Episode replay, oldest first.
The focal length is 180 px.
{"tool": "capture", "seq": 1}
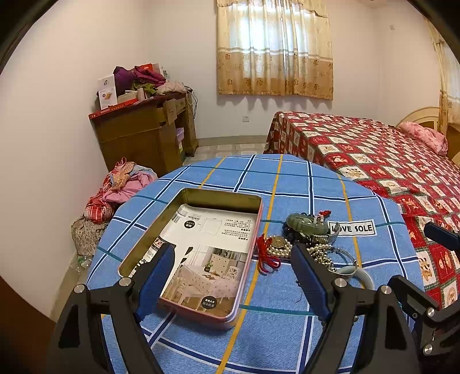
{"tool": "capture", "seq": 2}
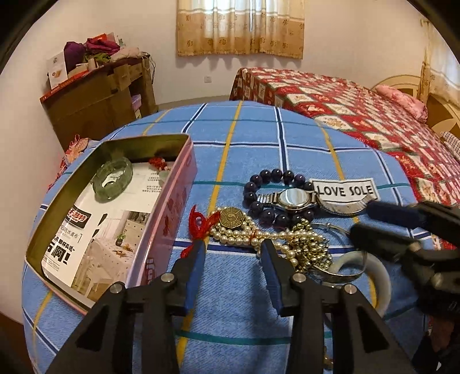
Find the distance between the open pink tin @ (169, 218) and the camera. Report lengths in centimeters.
14.1

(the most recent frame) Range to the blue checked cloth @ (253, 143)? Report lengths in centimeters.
24.9

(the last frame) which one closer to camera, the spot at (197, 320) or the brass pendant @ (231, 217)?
spot at (197, 320)

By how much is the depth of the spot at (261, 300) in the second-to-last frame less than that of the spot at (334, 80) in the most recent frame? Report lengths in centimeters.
86.8

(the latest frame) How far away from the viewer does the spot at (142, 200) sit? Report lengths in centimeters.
18.4

